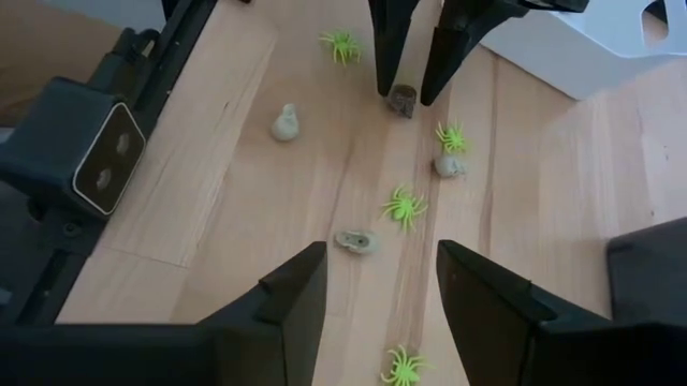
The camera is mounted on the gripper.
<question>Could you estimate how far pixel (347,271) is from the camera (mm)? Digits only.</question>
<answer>209</answer>
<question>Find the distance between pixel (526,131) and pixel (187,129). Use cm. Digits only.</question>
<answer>27.0</answer>
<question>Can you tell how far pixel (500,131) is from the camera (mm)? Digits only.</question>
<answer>291</answer>
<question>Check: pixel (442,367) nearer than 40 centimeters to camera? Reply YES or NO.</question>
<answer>YES</answer>
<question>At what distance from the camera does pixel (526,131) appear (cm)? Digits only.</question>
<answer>30.3</answer>
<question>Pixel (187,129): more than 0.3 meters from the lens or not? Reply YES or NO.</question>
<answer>NO</answer>
